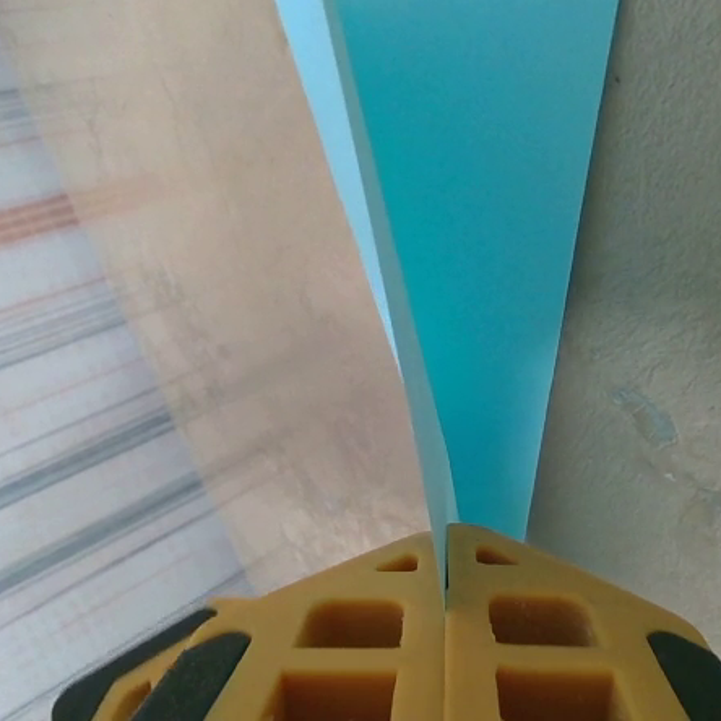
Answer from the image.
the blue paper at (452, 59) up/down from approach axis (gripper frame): Up by 63 mm.
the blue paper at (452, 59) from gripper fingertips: 89 mm.
